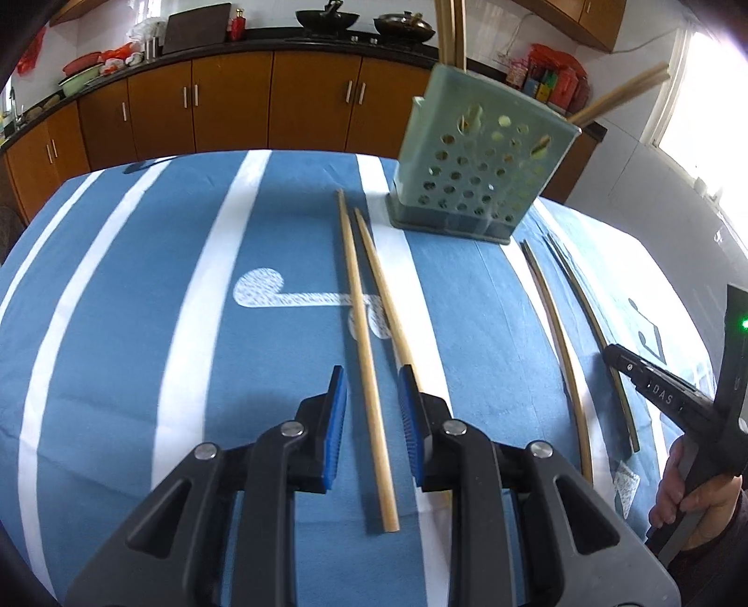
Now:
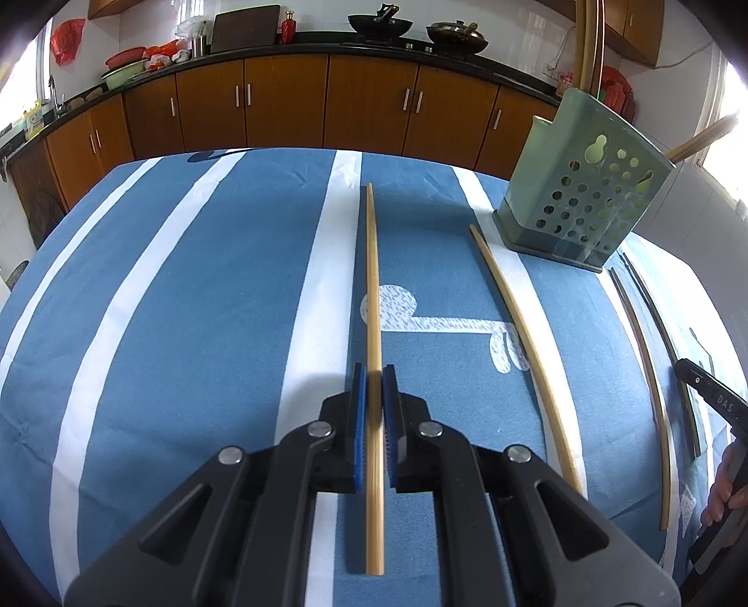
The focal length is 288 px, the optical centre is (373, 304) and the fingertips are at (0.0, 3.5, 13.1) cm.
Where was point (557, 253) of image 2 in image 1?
[450, 227]
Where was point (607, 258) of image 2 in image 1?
[513, 229]
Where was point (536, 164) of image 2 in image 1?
[413, 142]
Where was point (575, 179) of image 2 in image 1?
[451, 152]
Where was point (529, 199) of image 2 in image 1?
[408, 176]
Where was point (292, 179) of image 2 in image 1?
[203, 183]
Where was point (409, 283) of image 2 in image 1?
[282, 265]
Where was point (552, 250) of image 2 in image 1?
[444, 225]
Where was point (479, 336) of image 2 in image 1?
[339, 308]
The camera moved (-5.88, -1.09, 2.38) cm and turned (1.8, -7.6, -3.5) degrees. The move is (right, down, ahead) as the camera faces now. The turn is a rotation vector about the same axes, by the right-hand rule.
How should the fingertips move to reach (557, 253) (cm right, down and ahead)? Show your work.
Match in image 1: (450, 227)
Lens distortion: too large to triangulate
Depth ≈ 21.7 cm
Right of the camera ≈ 16.6 cm
Down from the camera ≈ -4.6 cm
Offset = (right, down, depth) − fingertips = (16.6, -4.6, 21.7) − (0.0, 3.5, 13.1) = (16.6, -8.1, 8.6) cm
If I closed now, would that point be between the fingertips? no
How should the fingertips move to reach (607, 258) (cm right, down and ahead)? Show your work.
Match in image 1: (513, 229)
Lens distortion: too large to triangulate
Depth ≈ 21.6 cm
Right of the camera ≈ 23.7 cm
Down from the camera ≈ -4.7 cm
Offset = (right, down, depth) − fingertips = (23.7, -4.7, 21.6) − (0.0, 3.5, 13.1) = (23.7, -8.2, 8.5) cm
If I closed now, would that point be between the fingertips? no
